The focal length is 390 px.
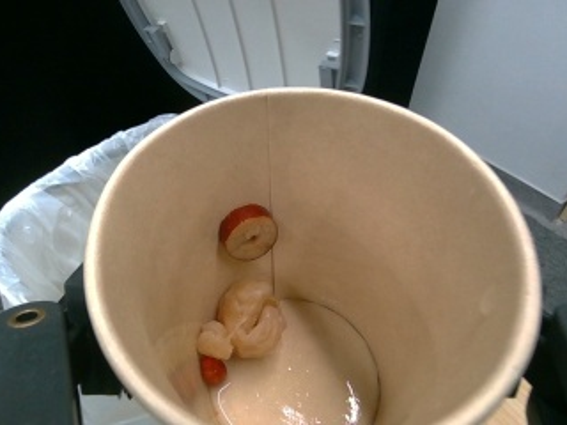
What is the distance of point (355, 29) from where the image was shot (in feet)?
0.665

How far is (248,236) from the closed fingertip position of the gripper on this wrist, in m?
0.033

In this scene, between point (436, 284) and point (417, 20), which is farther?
point (417, 20)

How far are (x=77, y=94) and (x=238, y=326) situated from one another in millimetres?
1188

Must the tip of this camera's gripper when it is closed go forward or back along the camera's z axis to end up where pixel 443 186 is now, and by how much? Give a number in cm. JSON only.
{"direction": "back", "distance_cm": 2.0}

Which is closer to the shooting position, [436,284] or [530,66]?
[436,284]

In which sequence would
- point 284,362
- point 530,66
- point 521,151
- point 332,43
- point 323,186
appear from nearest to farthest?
point 323,186, point 284,362, point 332,43, point 530,66, point 521,151

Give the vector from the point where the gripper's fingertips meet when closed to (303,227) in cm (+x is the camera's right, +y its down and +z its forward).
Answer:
(0.9, 0.0, 4.1)

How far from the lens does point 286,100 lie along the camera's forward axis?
0.344 ft

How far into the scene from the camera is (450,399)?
0.069m

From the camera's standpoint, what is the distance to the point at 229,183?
0.125 m

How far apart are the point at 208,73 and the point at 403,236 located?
24.3 cm

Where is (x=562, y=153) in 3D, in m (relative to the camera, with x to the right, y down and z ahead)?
(0.920, -0.197, 1.357)

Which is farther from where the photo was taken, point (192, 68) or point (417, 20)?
point (417, 20)

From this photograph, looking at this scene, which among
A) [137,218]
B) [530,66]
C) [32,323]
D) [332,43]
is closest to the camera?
[32,323]

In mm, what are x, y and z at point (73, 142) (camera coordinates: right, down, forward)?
(-674, -225, 1176)

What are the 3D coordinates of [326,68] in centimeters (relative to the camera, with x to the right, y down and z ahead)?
(2.4, -8.3, 22.4)

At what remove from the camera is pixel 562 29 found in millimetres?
1216

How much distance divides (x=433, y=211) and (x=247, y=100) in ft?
0.180

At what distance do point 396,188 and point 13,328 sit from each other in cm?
9.3

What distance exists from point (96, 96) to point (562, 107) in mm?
1466

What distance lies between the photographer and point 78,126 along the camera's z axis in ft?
3.786

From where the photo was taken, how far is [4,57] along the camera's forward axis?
0.959m

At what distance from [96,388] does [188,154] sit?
0.190ft

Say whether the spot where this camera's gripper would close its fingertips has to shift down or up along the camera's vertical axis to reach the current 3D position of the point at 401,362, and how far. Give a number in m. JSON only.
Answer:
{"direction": "down", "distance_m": 0.042}

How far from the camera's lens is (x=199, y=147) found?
0.102m

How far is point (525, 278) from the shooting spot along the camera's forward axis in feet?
0.232
